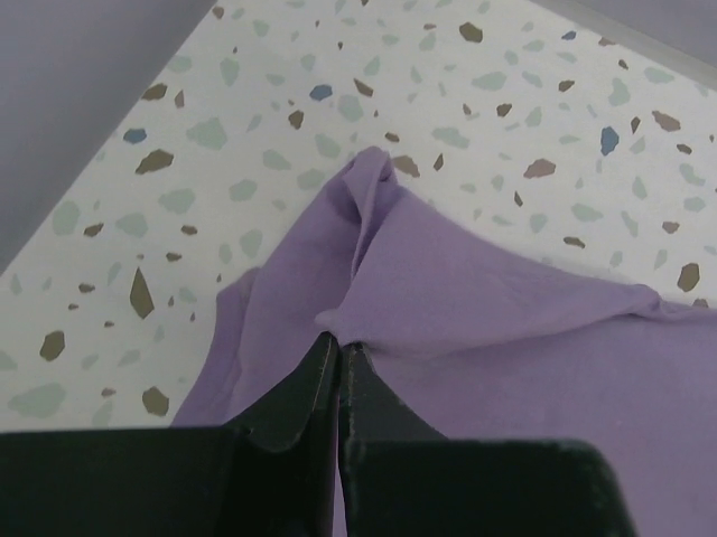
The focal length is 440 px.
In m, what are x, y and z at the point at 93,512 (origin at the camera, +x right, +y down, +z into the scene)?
(-0.019, 0.016, 0.030)

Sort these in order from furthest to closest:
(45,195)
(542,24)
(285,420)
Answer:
1. (542,24)
2. (45,195)
3. (285,420)

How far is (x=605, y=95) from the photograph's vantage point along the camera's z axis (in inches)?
11.88

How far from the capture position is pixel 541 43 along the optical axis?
0.311 m

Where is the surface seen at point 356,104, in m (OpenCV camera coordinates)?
(-0.006, -0.116, 0.302)

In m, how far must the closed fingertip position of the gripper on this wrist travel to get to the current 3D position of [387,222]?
0.135

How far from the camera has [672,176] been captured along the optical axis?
0.289 m

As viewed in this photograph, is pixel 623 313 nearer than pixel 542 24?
Yes

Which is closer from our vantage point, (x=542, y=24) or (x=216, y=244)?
(x=216, y=244)

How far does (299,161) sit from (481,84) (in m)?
0.138

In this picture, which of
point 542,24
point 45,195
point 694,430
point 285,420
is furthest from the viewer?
point 542,24

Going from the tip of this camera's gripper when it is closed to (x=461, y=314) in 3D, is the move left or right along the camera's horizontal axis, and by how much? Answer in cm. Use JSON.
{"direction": "right", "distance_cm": 6.4}

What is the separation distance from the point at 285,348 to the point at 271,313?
2.3 centimetres

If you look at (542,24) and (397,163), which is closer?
(397,163)

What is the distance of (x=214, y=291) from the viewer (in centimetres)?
27.6

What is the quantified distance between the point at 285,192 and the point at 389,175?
0.070 metres

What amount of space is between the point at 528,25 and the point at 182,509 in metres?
0.369

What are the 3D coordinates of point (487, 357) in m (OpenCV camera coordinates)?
(0.073, 0.051, 0.262)

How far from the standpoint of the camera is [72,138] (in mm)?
291

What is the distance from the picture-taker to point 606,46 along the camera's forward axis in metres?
0.310

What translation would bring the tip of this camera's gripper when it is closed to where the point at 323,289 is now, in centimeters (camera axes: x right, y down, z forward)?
(-1.8, -1.4, 12.2)

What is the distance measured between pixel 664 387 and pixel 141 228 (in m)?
0.340

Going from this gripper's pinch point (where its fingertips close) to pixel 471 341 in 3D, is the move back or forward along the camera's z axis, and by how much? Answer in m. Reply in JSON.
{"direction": "forward", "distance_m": 0.106}

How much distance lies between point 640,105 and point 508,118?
0.093m

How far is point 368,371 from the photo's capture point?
10.7 centimetres

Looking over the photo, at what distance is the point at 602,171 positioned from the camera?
290 millimetres

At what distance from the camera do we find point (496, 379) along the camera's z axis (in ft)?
0.852
